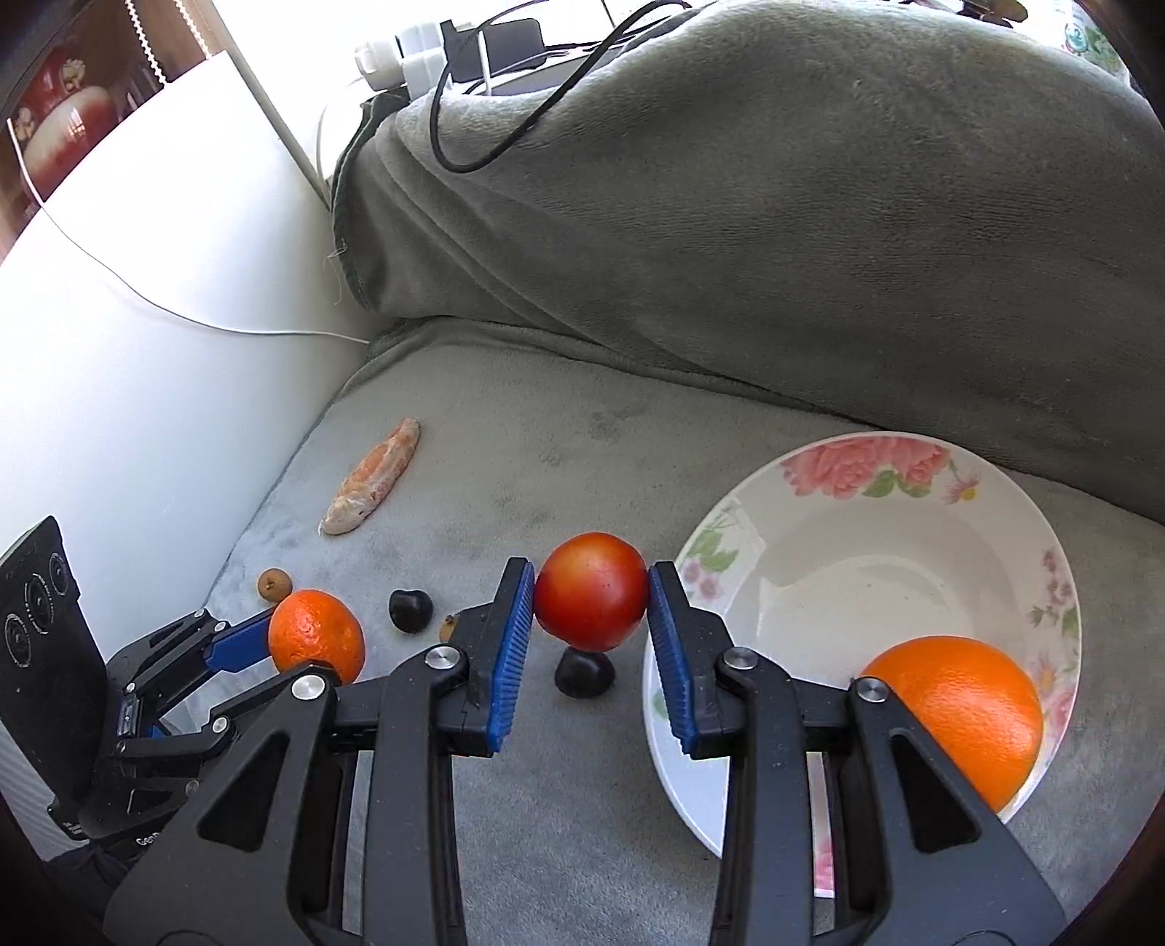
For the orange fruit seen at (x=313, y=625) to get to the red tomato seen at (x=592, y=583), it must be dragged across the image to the right.
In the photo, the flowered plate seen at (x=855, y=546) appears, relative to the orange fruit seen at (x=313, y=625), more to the right.
